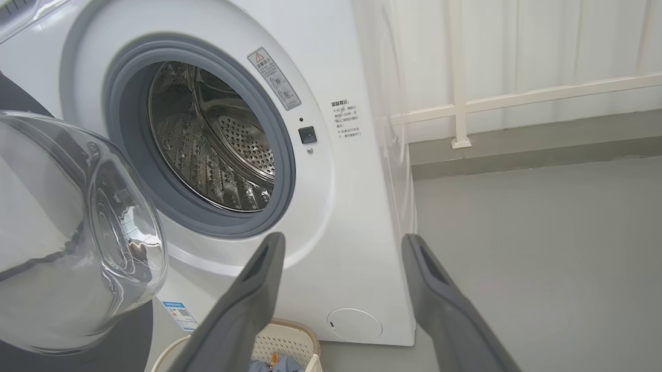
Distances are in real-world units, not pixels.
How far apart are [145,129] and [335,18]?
405 millimetres

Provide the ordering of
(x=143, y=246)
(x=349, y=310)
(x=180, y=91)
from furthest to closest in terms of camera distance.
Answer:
1. (x=180, y=91)
2. (x=349, y=310)
3. (x=143, y=246)

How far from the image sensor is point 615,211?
0.73 meters

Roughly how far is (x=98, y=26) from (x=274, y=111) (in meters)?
0.26

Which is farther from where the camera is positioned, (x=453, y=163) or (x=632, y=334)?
(x=453, y=163)

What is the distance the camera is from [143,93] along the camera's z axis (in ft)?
1.60

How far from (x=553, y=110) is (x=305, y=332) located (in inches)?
46.12

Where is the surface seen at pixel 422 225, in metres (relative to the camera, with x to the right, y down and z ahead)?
(0.276, 0.121, 0.901)

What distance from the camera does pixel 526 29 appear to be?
0.94 metres

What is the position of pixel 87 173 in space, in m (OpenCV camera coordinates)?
(-0.269, -0.013, 0.323)

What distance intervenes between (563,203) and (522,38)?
1.786 feet

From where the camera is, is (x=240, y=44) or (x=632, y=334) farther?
(x=632, y=334)

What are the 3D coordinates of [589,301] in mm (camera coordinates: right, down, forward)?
(500, 224, 550)

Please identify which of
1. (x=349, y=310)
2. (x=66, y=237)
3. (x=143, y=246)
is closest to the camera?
(x=66, y=237)

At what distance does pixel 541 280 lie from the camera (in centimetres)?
62.1

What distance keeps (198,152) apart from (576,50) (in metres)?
1.18

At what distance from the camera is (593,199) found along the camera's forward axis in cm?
79.3

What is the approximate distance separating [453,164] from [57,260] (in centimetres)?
108.2

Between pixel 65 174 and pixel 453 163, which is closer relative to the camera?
pixel 65 174

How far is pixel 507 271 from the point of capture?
66.8 centimetres

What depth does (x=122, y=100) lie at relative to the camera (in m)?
0.46

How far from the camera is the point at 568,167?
96.7 centimetres

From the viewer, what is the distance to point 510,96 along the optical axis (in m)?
1.04
